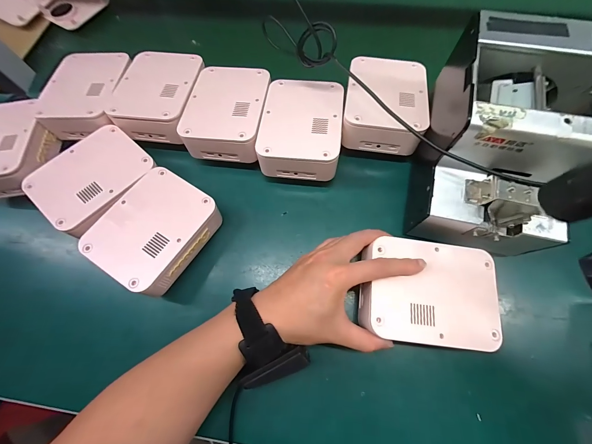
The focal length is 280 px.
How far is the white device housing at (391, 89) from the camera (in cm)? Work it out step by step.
Opposite edges: (384, 58), (384, 153)
Real size ≈ 12.2 cm
Apparent size = 153 − 58 = 95 px
Distance from the camera = focal length × real size / apparent size = 280 × 12.2 / 95 = 36.0 cm
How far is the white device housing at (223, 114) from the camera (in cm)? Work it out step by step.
Opposite edges: (223, 67), (223, 161)
Real size ≈ 12.4 cm
Apparent size = 161 − 67 = 94 px
Distance from the camera = focal length × real size / apparent size = 280 × 12.4 / 94 = 36.9 cm
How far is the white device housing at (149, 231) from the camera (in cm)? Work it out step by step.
Opposite edges: (189, 183), (111, 277)
Real size ≈ 14.4 cm
Apparent size = √((189 − 111)² + (277 − 183)²) = 122 px
Distance from the camera = focal length × real size / apparent size = 280 × 14.4 / 122 = 33.0 cm
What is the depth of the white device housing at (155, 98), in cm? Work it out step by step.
Opposite edges: (163, 52), (139, 140)
Real size ≈ 12.4 cm
Apparent size = √((163 − 139)² + (140 − 52)²) = 91 px
Distance from the camera = focal length × real size / apparent size = 280 × 12.4 / 91 = 38.2 cm
